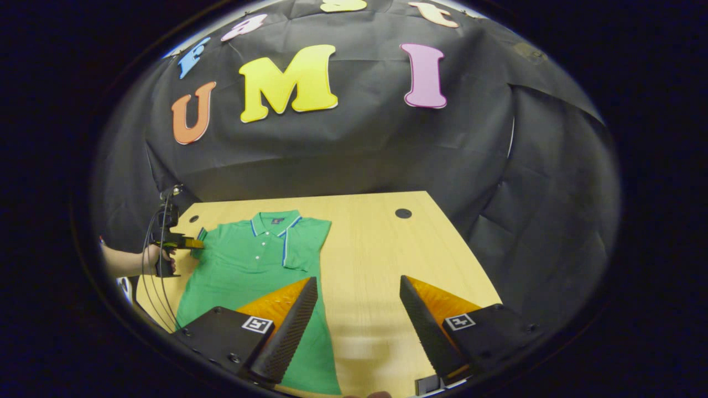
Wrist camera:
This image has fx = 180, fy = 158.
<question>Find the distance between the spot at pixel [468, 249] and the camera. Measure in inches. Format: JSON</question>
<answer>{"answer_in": 15.5}</answer>
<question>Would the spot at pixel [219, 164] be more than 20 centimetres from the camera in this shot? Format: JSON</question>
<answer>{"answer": true}</answer>
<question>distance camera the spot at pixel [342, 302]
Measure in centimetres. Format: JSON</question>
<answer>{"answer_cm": 30.1}</answer>
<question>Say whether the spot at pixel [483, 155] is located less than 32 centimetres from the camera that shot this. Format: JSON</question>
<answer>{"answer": false}</answer>
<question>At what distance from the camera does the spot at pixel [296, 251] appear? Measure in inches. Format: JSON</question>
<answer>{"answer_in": 16.6}</answer>
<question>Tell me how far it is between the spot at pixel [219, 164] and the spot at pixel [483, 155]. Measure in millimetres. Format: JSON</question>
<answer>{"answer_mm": 1087}</answer>
